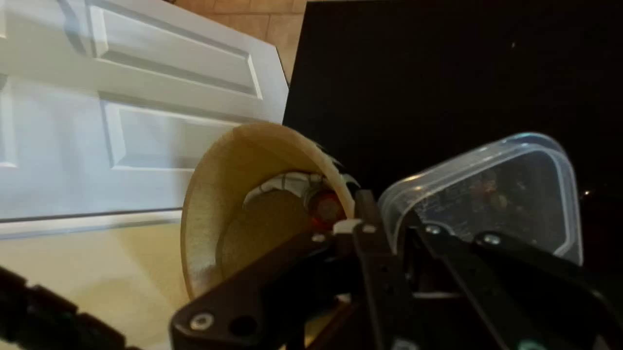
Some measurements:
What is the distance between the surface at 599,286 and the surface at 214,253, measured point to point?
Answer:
48.1 cm
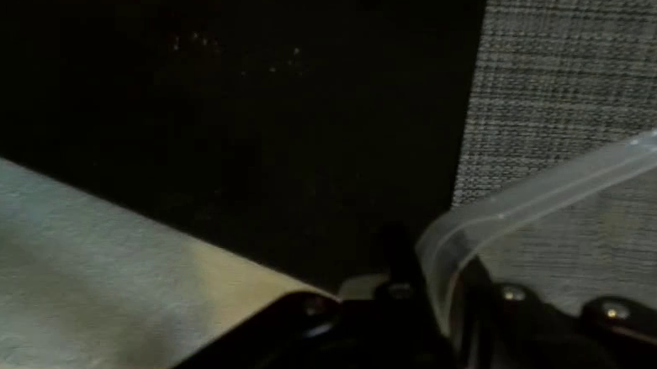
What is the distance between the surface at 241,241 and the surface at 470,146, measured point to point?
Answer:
13.0 cm
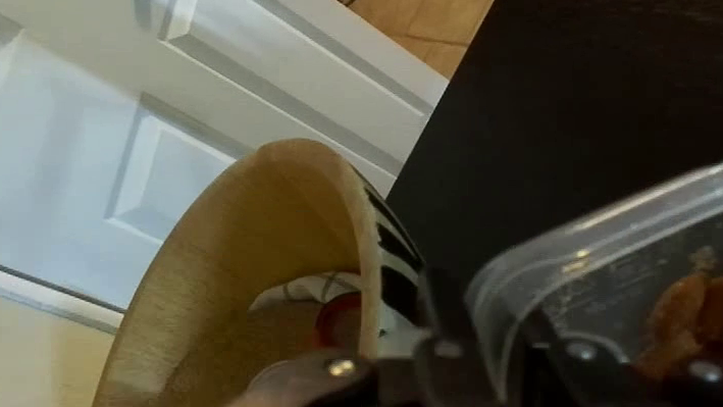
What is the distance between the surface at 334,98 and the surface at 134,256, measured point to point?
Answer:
53.3 cm
